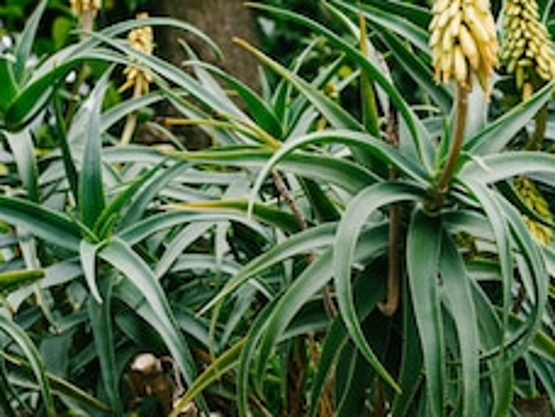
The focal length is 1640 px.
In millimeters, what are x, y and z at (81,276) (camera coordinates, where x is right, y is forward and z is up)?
(-239, 1998, -83)

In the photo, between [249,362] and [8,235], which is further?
[8,235]

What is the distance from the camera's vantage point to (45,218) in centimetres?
197

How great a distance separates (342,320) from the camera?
5.93 feet

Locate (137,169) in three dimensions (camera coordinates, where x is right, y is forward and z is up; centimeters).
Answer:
(-19, 219, 5)

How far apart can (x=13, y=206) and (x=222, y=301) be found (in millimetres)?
289

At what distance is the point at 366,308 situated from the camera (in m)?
1.84

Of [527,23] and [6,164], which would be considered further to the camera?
[6,164]

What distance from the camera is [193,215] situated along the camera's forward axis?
196 centimetres

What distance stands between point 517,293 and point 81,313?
53cm

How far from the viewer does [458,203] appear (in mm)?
1815

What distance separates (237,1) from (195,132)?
580mm

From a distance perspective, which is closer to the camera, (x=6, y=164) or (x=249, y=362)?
(x=249, y=362)

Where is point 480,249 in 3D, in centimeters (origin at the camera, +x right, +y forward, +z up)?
(24, 198, -5)

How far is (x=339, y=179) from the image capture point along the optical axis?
183 cm

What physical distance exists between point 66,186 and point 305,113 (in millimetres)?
333

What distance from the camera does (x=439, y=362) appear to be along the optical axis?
1735mm

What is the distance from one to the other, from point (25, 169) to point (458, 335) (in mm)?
623

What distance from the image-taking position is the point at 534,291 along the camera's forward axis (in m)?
1.72

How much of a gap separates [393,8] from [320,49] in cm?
173

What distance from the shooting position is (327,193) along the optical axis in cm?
196
